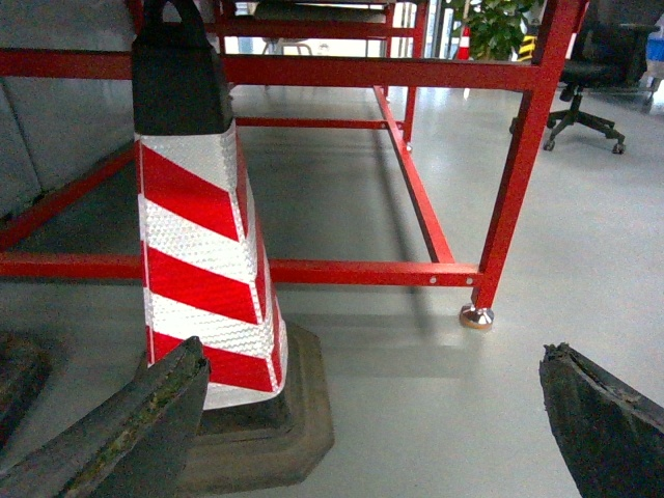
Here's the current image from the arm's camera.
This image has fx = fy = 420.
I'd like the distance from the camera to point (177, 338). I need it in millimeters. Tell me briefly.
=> The range from the camera to point (177, 338) is 572 millimeters.
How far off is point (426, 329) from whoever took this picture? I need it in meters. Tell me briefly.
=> Relative to the camera, point (426, 329) sits at a depth of 0.941 meters.
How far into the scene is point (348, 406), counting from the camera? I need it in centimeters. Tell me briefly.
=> The estimated depth of point (348, 406) from the camera is 76.3 centimeters.
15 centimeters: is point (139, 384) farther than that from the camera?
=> No
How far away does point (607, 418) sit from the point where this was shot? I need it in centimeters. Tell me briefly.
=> The camera is separated from point (607, 418) by 7.8 centimeters.
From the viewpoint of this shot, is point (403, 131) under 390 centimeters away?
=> Yes
